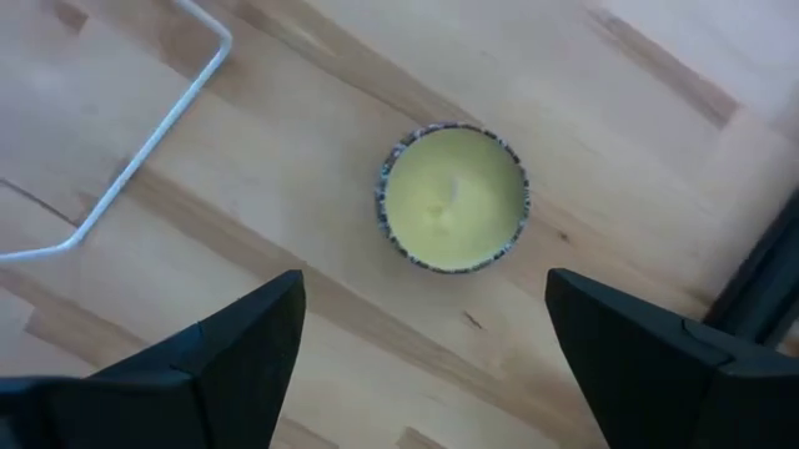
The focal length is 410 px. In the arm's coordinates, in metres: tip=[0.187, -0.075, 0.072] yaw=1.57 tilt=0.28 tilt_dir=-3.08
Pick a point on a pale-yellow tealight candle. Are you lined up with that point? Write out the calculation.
Pale-yellow tealight candle: at (456, 186)
Going straight down, the gripper lands at: (425, 260)
Offset right in the picture ≈ 0.012 m
Offset up in the picture ≈ 0.029 m
Picture right, in the arm's axes = (cos(yaw), sin(yaw)) = (cos(1.57), sin(1.57)) = (0.001, 1.000)
Picture up, in the arm's axes = (-sin(yaw), cos(yaw)) = (-1.000, 0.001)
Move = offset right × picture right + offset up × picture up = 0.012 × (0.001, 1.000) + 0.029 × (-1.000, 0.001) = (-0.029, 0.012) m
Target = tip + move = (0.187, -0.075) + (-0.029, 0.012) = (0.158, -0.063) m
Distance to move = √((-0.029)² + 0.012²) = 0.031 m
Lined up (within 0.02 m)? 0.031 ≥ 0.02, so no
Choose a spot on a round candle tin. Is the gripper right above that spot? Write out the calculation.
Round candle tin: at (422, 132)
Going straight down, the gripper lands at: (425, 260)
Offset right in the picture ≈ -0.002 m
Offset up in the picture ≈ 0.049 m
Picture right, in the arm's axes = (cos(yaw), sin(yaw)) = (cos(1.57), sin(1.57)) = (0.001, 1.000)
Picture up, in the arm's axes = (-sin(yaw), cos(yaw)) = (-1.000, 0.001)
Move = offset right × picture right + offset up × picture up = -0.002 × (0.001, 1.000) + 0.049 × (-1.000, 0.001) = (-0.049, -0.002) m
Target = tip + move = (0.187, -0.075) + (-0.049, -0.002) = (0.138, -0.077) m
Distance to move = √((-0.049)² + (-0.002)²) = 0.049 m
Lined up (within 0.02 m)? 0.049 ≥ 0.02, so no
